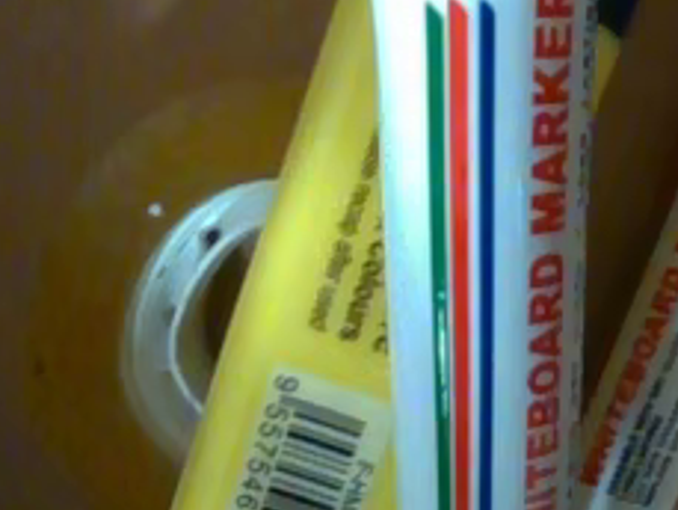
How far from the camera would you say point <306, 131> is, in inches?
3.5

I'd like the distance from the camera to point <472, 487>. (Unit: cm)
6.7

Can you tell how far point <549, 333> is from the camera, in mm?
64

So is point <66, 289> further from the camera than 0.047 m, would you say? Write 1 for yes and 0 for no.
1

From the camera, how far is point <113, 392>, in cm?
11.5

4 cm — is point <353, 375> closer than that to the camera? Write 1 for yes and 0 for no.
0

